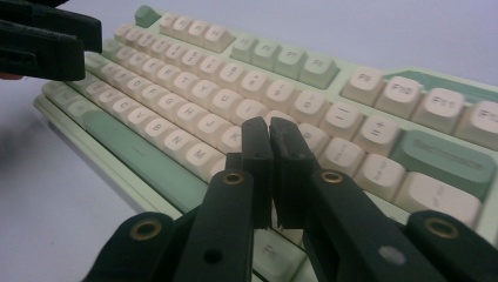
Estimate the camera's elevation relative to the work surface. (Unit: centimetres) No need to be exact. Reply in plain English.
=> It's 14 centimetres up.
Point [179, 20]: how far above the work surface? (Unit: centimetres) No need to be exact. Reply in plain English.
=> Its height is 4 centimetres.
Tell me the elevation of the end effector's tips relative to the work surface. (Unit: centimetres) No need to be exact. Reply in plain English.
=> I'd estimate 4 centimetres.
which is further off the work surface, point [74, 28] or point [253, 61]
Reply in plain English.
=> Point [74, 28] is higher.
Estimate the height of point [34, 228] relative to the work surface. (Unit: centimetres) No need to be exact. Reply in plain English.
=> It's 0 centimetres up.
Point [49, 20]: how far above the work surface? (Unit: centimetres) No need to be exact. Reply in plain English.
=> Its height is 7 centimetres.
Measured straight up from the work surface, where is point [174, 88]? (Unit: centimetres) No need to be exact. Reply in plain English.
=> It's 3 centimetres up.
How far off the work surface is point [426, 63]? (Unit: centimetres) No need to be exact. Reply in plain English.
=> Its height is 0 centimetres.
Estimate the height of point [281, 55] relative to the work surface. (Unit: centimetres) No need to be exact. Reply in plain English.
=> Its height is 4 centimetres.
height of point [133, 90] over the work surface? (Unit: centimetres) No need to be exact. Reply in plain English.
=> It's 3 centimetres up.
